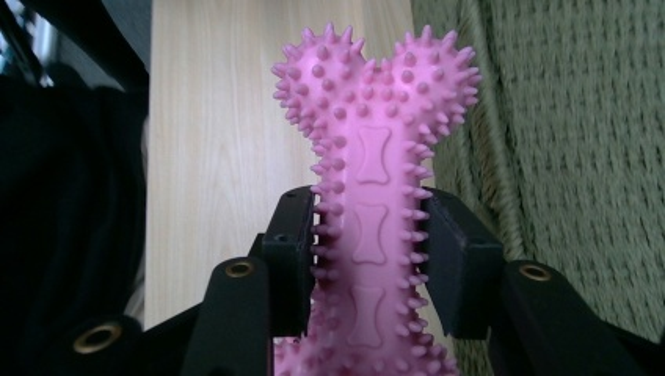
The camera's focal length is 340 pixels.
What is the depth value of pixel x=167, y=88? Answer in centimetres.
31.1
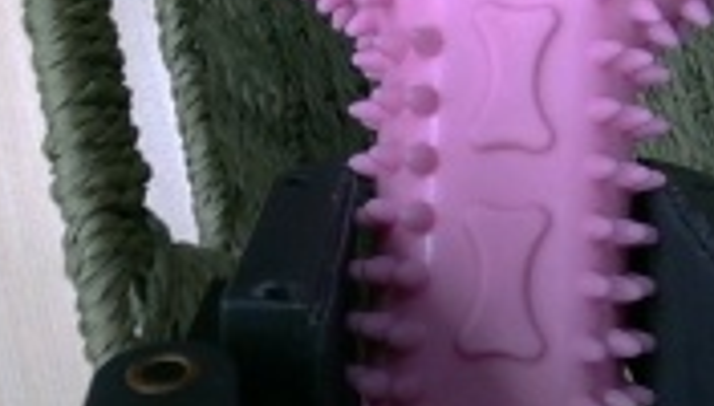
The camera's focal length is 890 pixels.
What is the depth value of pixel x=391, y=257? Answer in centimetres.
7.8
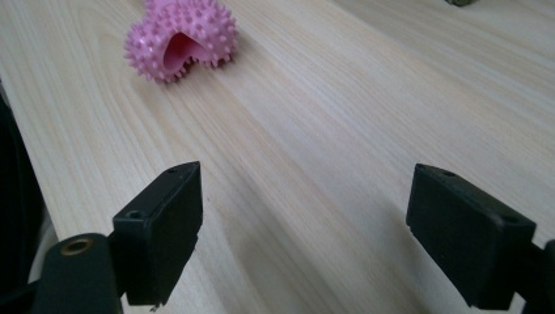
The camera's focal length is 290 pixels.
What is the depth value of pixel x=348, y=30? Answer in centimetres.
15.7
